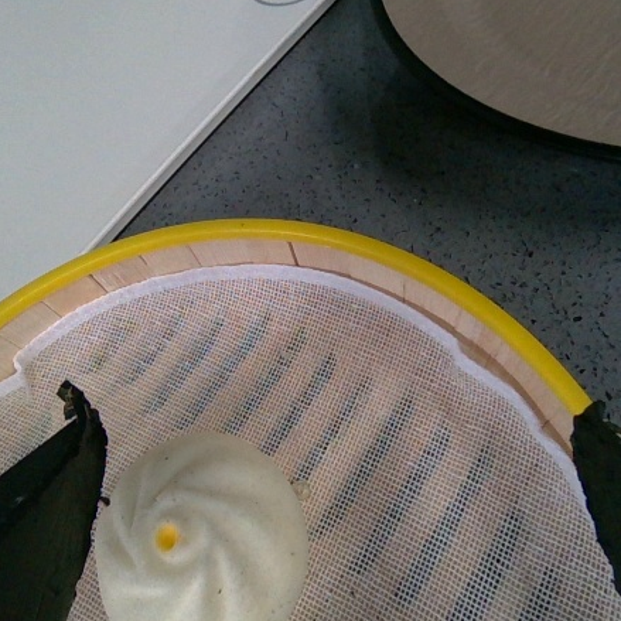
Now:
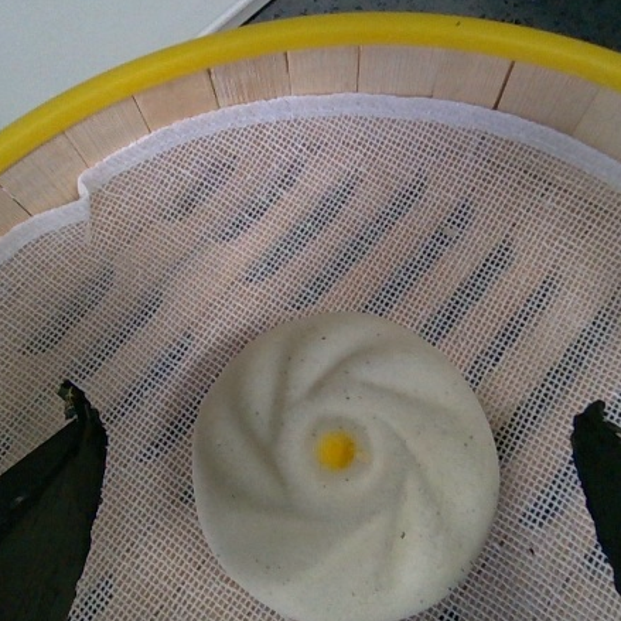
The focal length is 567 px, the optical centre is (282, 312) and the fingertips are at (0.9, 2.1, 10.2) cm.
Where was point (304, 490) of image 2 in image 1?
[149, 568]
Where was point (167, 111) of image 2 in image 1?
[69, 303]
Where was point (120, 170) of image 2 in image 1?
[45, 346]
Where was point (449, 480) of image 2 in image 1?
[251, 548]
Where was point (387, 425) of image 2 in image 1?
[201, 516]
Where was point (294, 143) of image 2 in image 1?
[169, 305]
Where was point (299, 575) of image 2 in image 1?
out of view
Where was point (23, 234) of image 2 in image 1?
out of view
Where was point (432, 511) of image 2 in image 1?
[236, 572]
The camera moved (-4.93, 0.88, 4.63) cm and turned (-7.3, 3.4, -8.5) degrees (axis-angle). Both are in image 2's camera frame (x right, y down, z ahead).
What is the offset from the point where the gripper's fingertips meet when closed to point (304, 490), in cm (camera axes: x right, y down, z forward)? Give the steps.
Match in image 1: (149, 568)
Lens distortion: small
Corrected for the turn = (149, 568) rotated by (7.3, -3.4, 8.5) degrees = (90, 465)
Disparity in x = 90 − 304 = -214 px
Pixels from centre = 90 − 282 = -192 px
Depth = (focal length × move right − pixels from centre × move ahead) ÷ disparity = (567 × (-4.93) − (-192) × 4.63) ÷ (-214) = (-2795.31 − (-888.96)) ÷ (-214) = -1906.35 ÷ (-214) = 8.9 cm
Right of the camera = (x − centre x) × depth ÷ focal length = (304 − 282) × 8.9 ÷ 567 = 0.3 cm
Down from the camera = (y − centre y) × depth ÷ focal length = (490 − 312) × 8.9 ÷ 567 = 2.8 cm
From the fingertips = (right, down, depth) − fingertips = (0.3, 2.8, 8.9) − (0.9, 2.1, 10.2) = (-0.6, 0.7, -1.3) cm
If I closed now, would that point be between the fingertips? yes
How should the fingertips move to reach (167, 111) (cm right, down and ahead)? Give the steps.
Match in image 1: (69, 303)
Lens distortion: small
Corrected for the turn = (69, 303) rotated by (7.3, -3.4, 8.5) degrees = (36, 194)
Disparity in x = 36 − 167 = -131 px
Pixels from centre = 36 − 282 = -246 px
Depth = (focal length × move right − pixels from centre × move ahead) ÷ disparity = (567 × (-4.93) − (-246) × 4.63) ÷ (-131) = (-2795.31 − (-1138.98)) ÷ (-131) = -1656.33 ÷ (-131) = 12.6 cm
Right of the camera = (x − centre x) × depth ÷ focal length = (167 − 282) × 12.6 ÷ 567 = -2.6 cm
Down from the camera = (y − centre y) × depth ÷ focal length = (111 − 312) × 12.6 ÷ 567 = -4.5 cm
From the fingertips = (right, down, depth) − fingertips = (-2.6, -4.5, 12.6) − (0.9, 2.1, 10.2) = (-3.5, -6.6, 2.4) cm
If I closed now, would that point be between the fingertips? no
